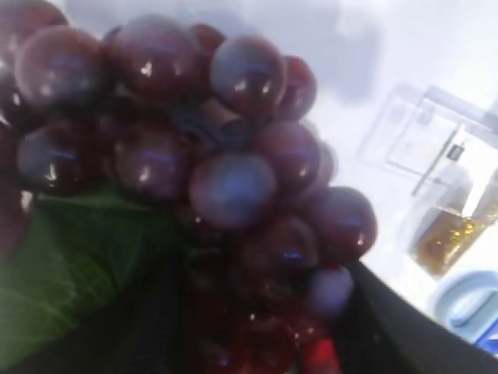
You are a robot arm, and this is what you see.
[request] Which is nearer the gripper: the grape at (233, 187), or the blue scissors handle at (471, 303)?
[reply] closer: the grape
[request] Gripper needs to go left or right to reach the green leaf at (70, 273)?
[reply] For the green leaf at (70, 273), it's left.
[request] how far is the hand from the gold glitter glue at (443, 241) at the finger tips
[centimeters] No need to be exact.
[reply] Looks like 8cm.
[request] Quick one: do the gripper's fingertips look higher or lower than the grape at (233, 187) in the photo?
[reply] The gripper's fingertips are lower in the photo.
